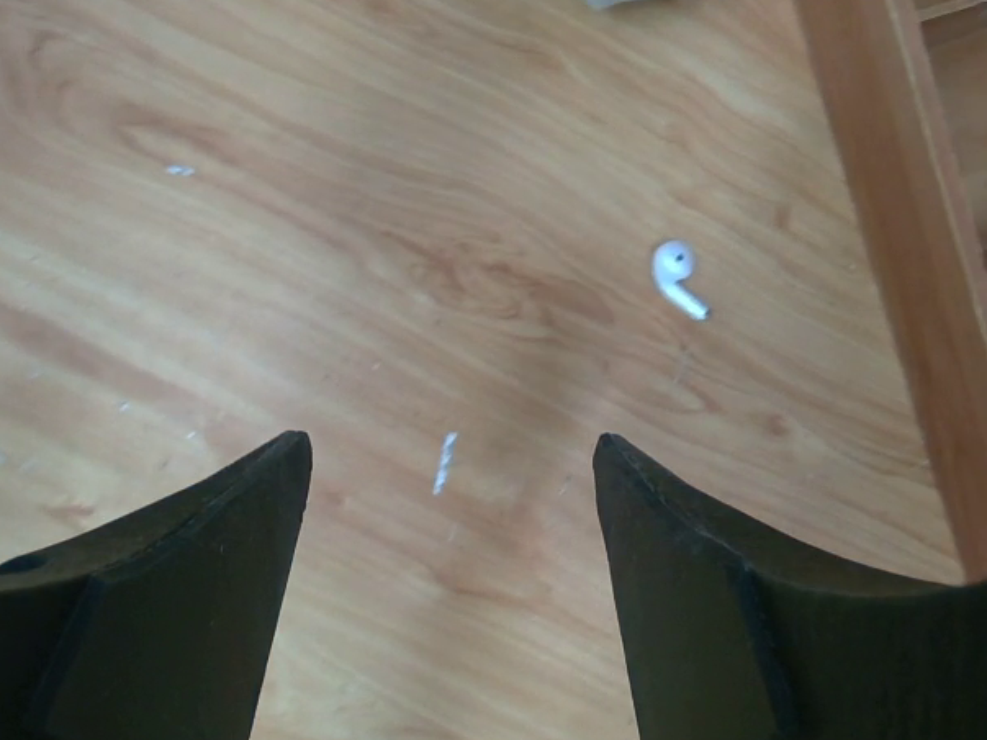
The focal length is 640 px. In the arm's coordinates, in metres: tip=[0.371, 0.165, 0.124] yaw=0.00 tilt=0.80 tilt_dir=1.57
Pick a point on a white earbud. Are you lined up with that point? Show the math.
White earbud: at (673, 257)
Where the gripper would land if it went straight down: (463, 396)
Offset right in the picture ≈ 0.082 m
Offset up in the picture ≈ 0.055 m
Picture right, in the arm's axes = (cos(yaw), sin(yaw)) = (cos(0.00), sin(0.00)) = (1.000, 0.000)
Picture up, in the arm's axes = (-sin(yaw), cos(yaw)) = (0.000, 1.000)
Move = offset right × picture right + offset up × picture up = 0.082 × (1.000, 0.000) + 0.055 × (0.000, 1.000) = (0.082, 0.055) m
New position = tip + move = (0.371, 0.165) + (0.082, 0.055) = (0.453, 0.220) m
Length of the move = √(0.082² + 0.055²) = 0.099 m
Lined up (within 0.02 m)? 0.099 ≥ 0.02, so no
